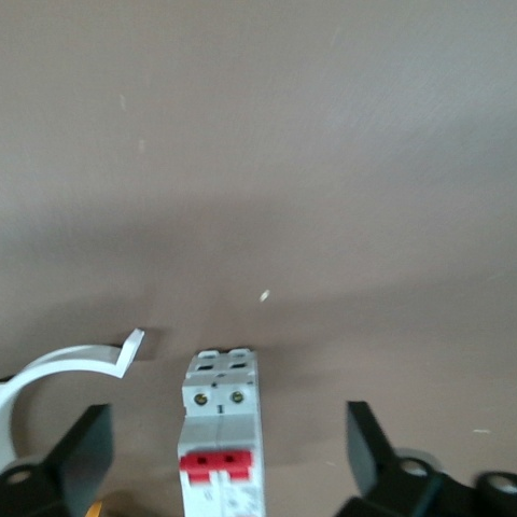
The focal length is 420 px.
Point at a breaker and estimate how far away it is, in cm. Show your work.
Pixel: (221, 479)
Edge pixels: (180, 435), (261, 432)
Size in the image = √((261 − 180)² + (435 − 432)²) = 81 px
True size ≈ 3.7 cm
Depth = focal length × true size ÷ size in the image = 420 × 3.7 ÷ 81 = 19.2 cm
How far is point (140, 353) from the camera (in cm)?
23.8
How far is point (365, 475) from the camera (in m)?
0.123
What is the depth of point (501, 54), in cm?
20.8
